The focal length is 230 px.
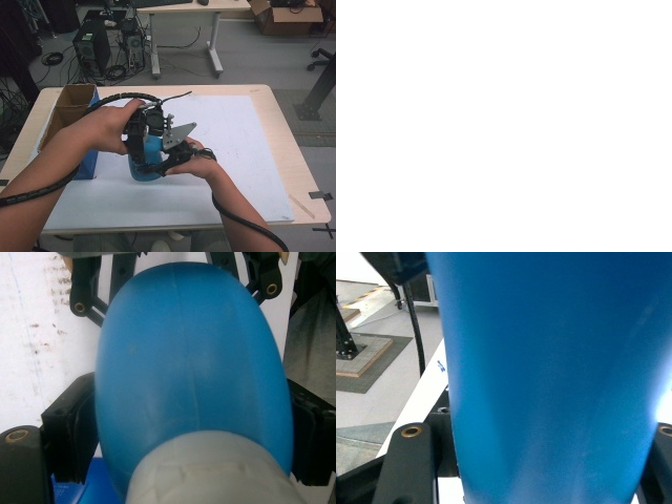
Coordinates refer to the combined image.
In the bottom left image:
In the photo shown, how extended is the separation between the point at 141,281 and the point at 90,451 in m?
0.064

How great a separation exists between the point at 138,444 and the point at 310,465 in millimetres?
57

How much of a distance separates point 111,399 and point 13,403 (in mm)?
295

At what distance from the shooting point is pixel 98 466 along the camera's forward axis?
0.293 meters

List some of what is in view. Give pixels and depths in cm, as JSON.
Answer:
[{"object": "pale grey cap", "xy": [209, 473], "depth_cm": 5.0}, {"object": "bright blue bottle", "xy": [188, 362], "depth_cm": 6.5}]

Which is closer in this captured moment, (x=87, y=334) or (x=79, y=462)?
(x=79, y=462)

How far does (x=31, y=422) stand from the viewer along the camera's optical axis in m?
0.301

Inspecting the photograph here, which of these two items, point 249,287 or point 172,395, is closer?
point 172,395

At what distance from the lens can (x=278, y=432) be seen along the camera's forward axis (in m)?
0.067

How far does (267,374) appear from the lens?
6.8 cm

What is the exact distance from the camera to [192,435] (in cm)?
6.2

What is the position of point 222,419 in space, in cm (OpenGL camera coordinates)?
(1.5, -1.1, -6.4)

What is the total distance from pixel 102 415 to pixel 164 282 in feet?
0.150

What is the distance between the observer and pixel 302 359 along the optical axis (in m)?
0.409

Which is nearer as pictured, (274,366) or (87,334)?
(274,366)

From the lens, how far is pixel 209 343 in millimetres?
66

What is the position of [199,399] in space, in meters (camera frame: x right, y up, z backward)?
(0.009, -0.006, -0.064)

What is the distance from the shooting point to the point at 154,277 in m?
0.075
